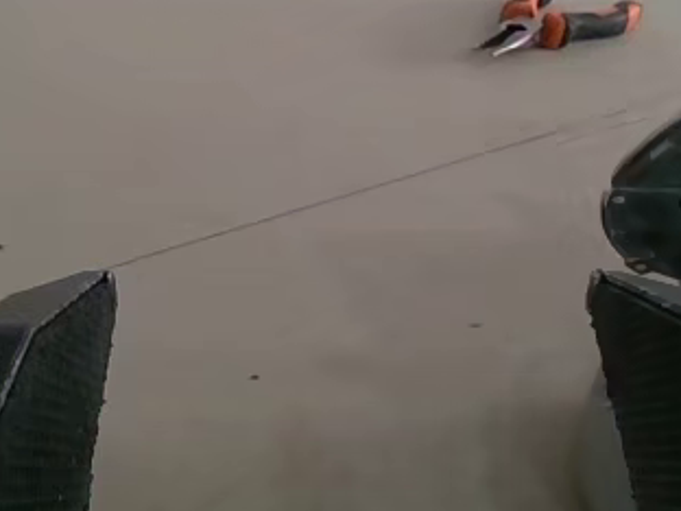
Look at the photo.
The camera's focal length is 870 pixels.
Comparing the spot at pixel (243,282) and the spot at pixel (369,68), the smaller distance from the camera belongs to the spot at pixel (243,282).
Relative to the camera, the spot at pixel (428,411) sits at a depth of 22 cm.
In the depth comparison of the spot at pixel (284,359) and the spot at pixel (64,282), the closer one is the spot at pixel (64,282).
